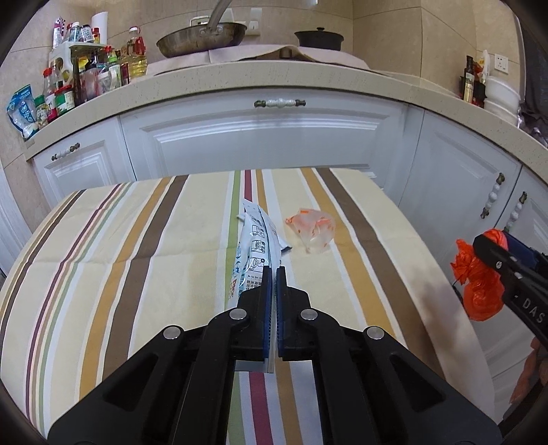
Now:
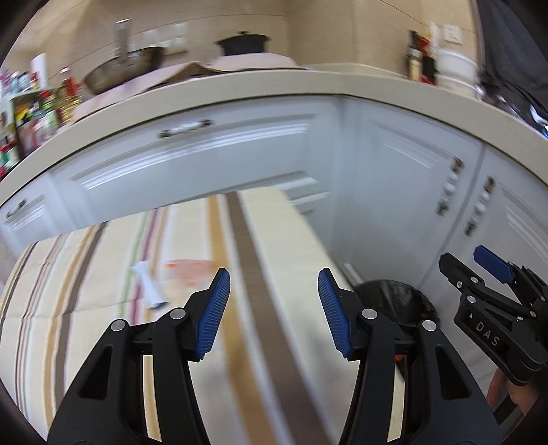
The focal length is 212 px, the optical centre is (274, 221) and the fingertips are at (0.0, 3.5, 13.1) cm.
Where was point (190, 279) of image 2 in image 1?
[312, 229]
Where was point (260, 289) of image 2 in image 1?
[374, 243]
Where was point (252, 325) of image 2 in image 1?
[373, 270]
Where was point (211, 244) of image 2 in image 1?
[318, 204]
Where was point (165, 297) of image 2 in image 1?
[288, 243]
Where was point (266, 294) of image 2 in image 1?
[381, 247]
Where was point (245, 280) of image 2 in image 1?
[357, 236]
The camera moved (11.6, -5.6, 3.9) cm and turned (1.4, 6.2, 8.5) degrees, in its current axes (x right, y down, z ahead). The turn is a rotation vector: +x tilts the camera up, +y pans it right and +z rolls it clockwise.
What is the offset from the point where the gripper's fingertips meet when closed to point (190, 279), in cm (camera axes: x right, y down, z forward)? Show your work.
In image 1: (312, 229)
Lens distortion: too large to triangulate
Depth by eye ≈ 23.1 cm
Right of the camera ≈ -10.1 cm
Down from the camera ≈ 6.9 cm
From the fingertips = (right, down, depth) - fingertips = (-10.1, 6.9, 23.1) - (0.0, 3.5, 13.1) = (-10.1, 3.4, 10.0) cm
Is that point where the fingertips would close? no
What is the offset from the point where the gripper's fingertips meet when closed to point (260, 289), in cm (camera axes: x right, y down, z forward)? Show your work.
In image 1: (374, 243)
Lens distortion: too large to triangulate
Depth by eye ≈ 21.9 cm
Right of the camera ≈ -1.6 cm
Down from the camera ≈ 7.3 cm
From the fingertips = (right, down, depth) - fingertips = (-1.6, 7.3, 21.9) - (0.0, 3.5, 13.1) = (-1.6, 3.8, 8.8) cm
Is that point where the fingertips would close? no
